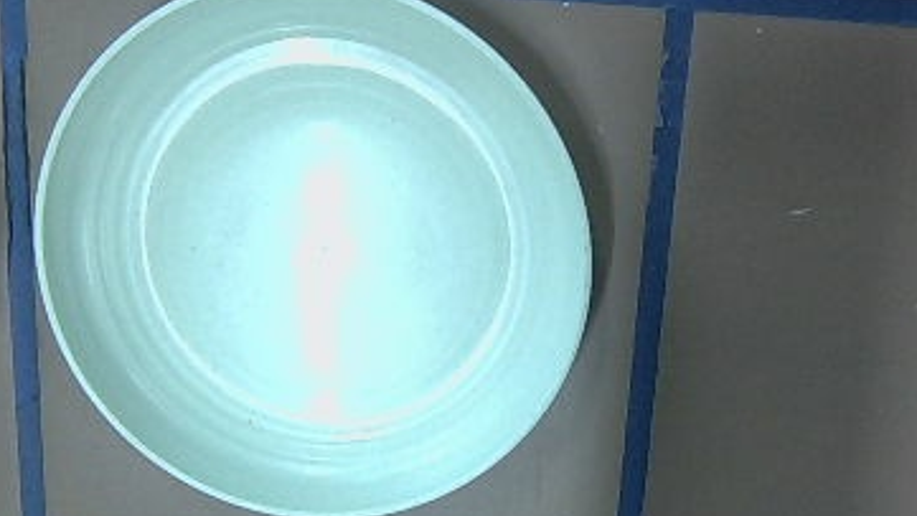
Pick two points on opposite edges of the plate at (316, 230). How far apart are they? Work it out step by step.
Real size ~ 19.3 cm
Edges: (36, 245), (588, 245)
Size in the image = 588 - 36 = 552 px
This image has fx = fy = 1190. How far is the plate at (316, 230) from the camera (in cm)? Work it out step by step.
Distance = focal length * real size / size in the image = 1190 * 19.3 / 552 = 41.6 cm
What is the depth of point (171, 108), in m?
0.415
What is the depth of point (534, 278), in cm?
42.5
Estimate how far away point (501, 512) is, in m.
0.465
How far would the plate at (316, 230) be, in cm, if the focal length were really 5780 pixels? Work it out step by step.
Distance = focal length * real size / size in the image = 5780 * 19.3 / 552 = 202.1 cm
